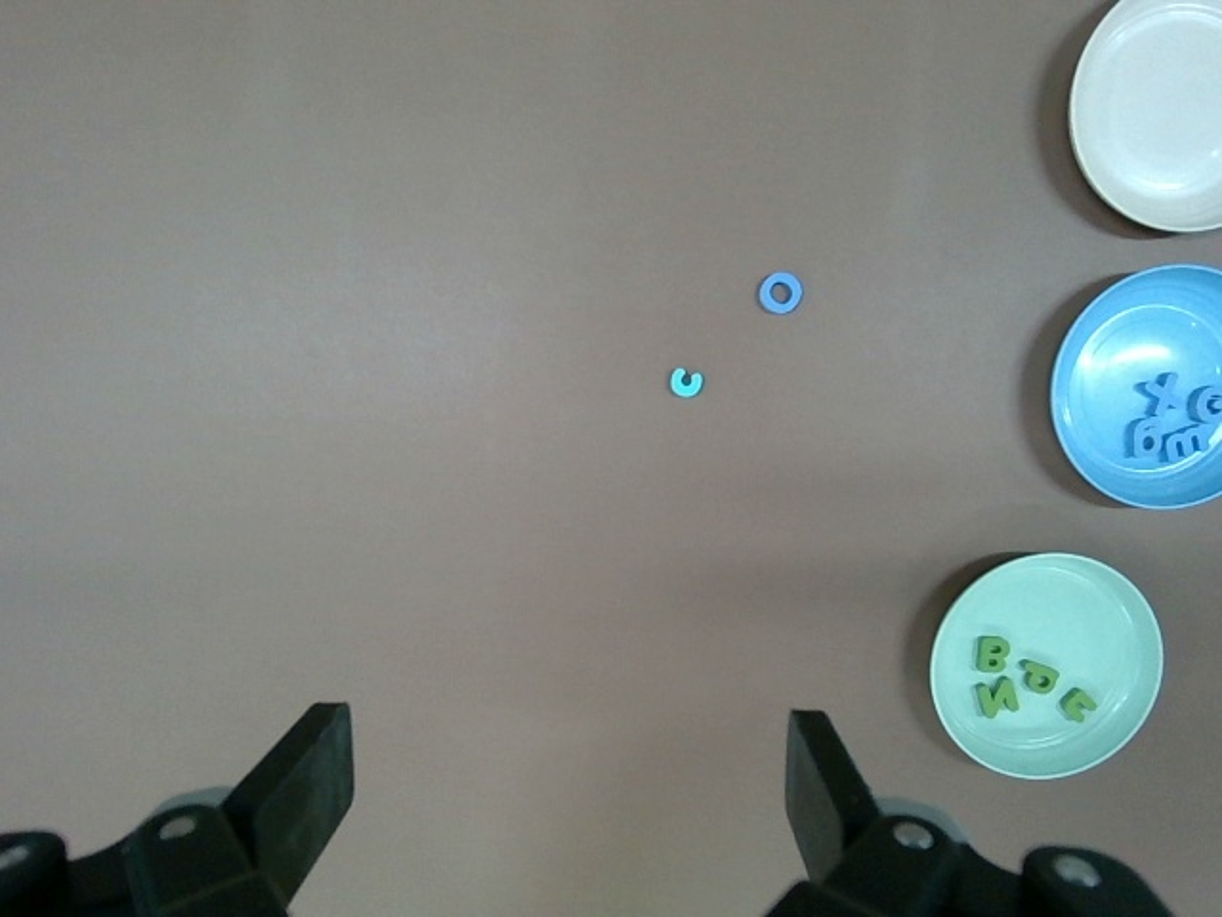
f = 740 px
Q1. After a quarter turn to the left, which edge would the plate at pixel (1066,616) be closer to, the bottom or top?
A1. Top.

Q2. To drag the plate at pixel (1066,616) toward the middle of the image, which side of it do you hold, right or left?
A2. Left.

